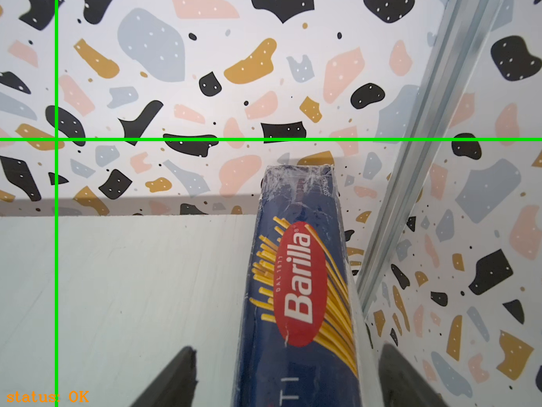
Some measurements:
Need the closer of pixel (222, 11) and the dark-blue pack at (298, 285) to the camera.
the dark-blue pack at (298, 285)
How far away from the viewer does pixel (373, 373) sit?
15.3 cm
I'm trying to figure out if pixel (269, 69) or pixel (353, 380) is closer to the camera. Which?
pixel (353, 380)
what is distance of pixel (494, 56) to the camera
23.2 cm
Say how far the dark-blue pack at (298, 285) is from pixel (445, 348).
29.7 cm
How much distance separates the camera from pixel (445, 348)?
31.8 cm
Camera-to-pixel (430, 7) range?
24.7 cm
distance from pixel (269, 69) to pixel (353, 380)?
26.2 cm
